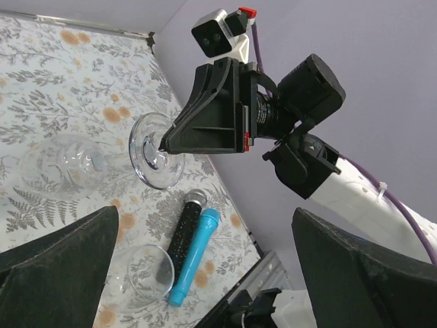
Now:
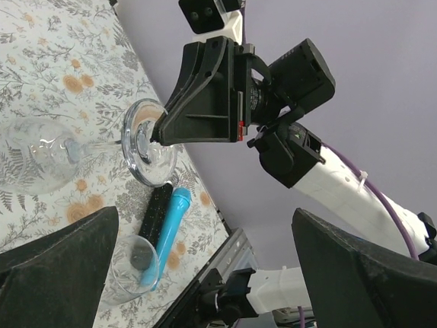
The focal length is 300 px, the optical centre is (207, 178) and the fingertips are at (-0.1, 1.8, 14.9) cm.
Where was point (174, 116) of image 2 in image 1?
[180, 127]
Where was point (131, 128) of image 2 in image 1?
[137, 139]
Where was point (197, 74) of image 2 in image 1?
[205, 92]
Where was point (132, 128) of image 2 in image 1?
[139, 139]
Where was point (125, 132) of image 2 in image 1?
[132, 142]
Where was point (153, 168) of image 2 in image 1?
[159, 173]
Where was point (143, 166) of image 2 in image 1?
[149, 171]
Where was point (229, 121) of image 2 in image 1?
[235, 132]
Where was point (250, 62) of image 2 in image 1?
[254, 79]
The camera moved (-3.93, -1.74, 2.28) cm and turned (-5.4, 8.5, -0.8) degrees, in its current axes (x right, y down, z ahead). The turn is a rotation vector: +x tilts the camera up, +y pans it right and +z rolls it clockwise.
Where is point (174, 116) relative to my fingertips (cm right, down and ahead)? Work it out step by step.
In image 1: (180, 127)
Lens distortion: small
With the camera's turn undone = (180, 127) rotated by (5.4, -8.5, 0.8) degrees = (134, 95)
Shift in x = 134 − 174 = -40 px
Pixels from centre = 134 − 207 = -73 px
Depth = (focal length × move right − pixels from centre × move ahead) / shift = (300 × (-3.93) − (-73) × 2.28) / (-40) = (-1179 − (-166.44)) / (-40) = -1012.56 / (-40) = 25.3 cm
Right of the camera = (x − centre x) × depth / focal length = (174 − 207) × 25.3 / 300 = -2.8 cm
Down from the camera = (y − centre y) × depth / focal length = (116 − 178) × 25.3 / 300 = -5.2 cm
Offset = (right, down, depth) − fingertips = (-2.8, -5.2, 25.3) − (-0.1, 1.8, 14.9) = (-2.7, -7.0, 10.4) cm
Would the fingertips close on that exact spot? no
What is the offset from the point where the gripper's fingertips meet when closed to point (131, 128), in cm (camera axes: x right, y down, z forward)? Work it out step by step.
In image 1: (137, 139)
Lens distortion: small
With the camera's turn undone = (137, 139) rotated by (5.4, -8.5, 0.8) degrees = (87, 106)
Shift in x = 87 − 131 = -44 px
Pixels from centre = 87 − 207 = -120 px
Depth = (focal length × move right − pixels from centre × move ahead) / shift = (300 × (-3.93) − (-120) × 2.28) / (-44) = (-1179 − (-273.6)) / (-44) = -905.4 / (-44) = 20.6 cm
Right of the camera = (x − centre x) × depth / focal length = (131 − 207) × 20.6 / 300 = -5.2 cm
Down from the camera = (y − centre y) × depth / focal length = (128 − 178) × 20.6 / 300 = -3.4 cm
Offset = (right, down, depth) − fingertips = (-5.2, -3.4, 20.6) − (-0.1, 1.8, 14.9) = (-5.1, -5.2, 5.7) cm
Would the fingertips close on that exact spot? no
